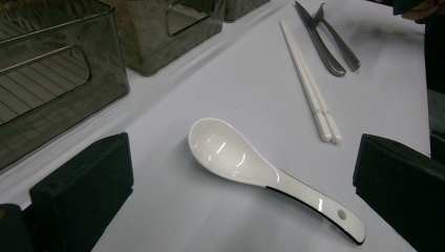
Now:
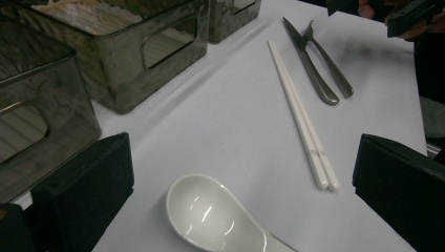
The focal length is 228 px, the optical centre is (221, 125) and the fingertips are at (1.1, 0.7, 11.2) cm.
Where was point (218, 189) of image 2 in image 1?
[232, 130]
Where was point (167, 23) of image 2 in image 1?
out of view
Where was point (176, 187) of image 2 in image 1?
[197, 125]
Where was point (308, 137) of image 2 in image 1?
[315, 100]
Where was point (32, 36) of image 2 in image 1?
out of view
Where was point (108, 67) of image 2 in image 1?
[138, 30]
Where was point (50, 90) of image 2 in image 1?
[94, 41]
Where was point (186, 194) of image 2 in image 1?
[204, 132]
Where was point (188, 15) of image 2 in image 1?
out of view
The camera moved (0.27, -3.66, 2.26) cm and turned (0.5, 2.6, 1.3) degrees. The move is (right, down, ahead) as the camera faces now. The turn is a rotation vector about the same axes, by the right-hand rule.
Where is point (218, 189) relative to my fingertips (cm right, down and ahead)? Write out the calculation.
Same point in image 1: (232, 130)
Lens distortion: small
Without the rotation = (232, 130) rotated by (-0.5, -2.6, -1.3) degrees = (222, 132)
Shift in y = 132 - 189 = -57 px
Pixels from centre = 132 - 125 = 7 px
Depth = (focal length · move down - pixels from centre · move ahead) / shift = (228 · (-3.66) - 7 · 2.26) / (-57) = (-834.48 - 15.82) / (-57) = -850.3 / (-57) = 14.9 cm
Right of the camera = (x - centre x) · depth / focal length = (218 - 221) · 14.9 / 228 = -0.2 cm
Down from the camera = (y - centre y) · depth / focal length = (189 - 125) · 14.9 / 228 = 4.2 cm
Offset = (right, down, depth) - fingertips = (-0.2, 4.2, 14.9) - (1.1, 0.7, 11.2) = (-1.3, 3.5, 3.7) cm
Between the fingers? no
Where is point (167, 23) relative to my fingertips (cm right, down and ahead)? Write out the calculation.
Same point in image 1: out of view, so can't triangulate
Depth ≈ 20.5 cm
Right of the camera = (x - centre x) · depth / focal length = (167 - 221) · 20.5 / 228 = -4.9 cm
Down from the camera = (y - centre y) · depth / focal length = (23 - 125) · 20.5 / 228 = -9.2 cm
Offset = (right, down, depth) - fingertips = (-4.9, -9.2, 20.5) - (1.1, 0.7, 11.2) = (-6.0, -9.9, 9.3) cm
Between the fingers? no
